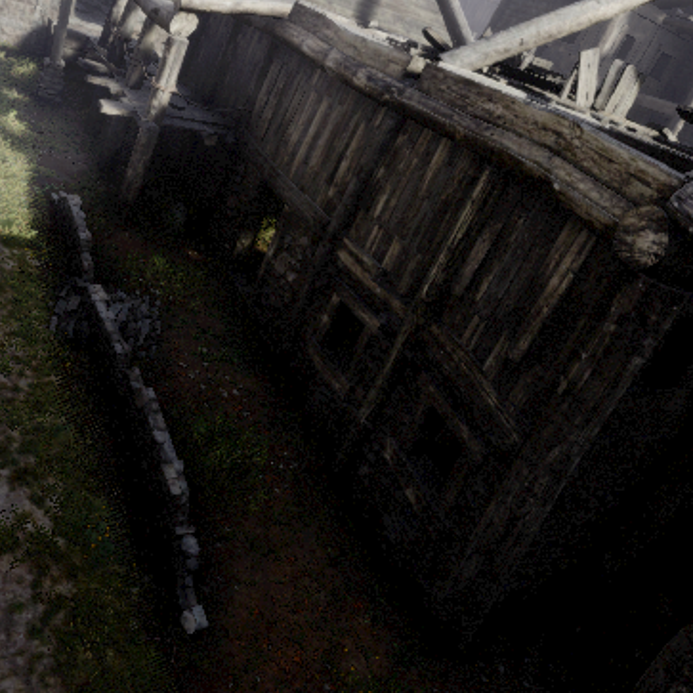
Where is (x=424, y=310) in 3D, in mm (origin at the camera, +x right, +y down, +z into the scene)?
(1013, -538, 8531)

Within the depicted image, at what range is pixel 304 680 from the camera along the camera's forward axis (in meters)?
7.12

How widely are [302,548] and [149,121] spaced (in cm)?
898

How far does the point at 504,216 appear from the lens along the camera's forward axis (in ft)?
25.2

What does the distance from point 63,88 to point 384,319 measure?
15.1m

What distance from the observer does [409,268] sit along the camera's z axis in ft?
29.4

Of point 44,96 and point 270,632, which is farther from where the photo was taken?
point 44,96

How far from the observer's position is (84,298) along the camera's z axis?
9.77 meters

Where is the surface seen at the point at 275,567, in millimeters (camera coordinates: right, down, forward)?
(-943, 2739, 8055)

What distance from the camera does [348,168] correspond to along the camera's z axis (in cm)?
1014

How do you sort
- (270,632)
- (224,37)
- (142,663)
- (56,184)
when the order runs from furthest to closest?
(224,37), (56,184), (270,632), (142,663)

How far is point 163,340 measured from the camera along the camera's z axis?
10.5m

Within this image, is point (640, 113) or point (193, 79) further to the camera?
point (640, 113)

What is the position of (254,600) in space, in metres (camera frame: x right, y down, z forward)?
(-1.13, 2.95, 7.56)

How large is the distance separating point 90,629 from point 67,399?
3376 mm

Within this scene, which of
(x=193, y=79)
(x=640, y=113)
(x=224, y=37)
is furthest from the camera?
(x=640, y=113)

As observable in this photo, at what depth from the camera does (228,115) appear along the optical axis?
13.9m

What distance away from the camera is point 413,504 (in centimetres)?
855

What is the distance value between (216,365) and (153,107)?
5.79 m

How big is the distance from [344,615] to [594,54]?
10370 millimetres

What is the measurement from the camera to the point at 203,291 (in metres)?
12.3

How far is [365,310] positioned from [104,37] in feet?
43.9

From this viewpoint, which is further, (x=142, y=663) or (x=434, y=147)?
(x=434, y=147)
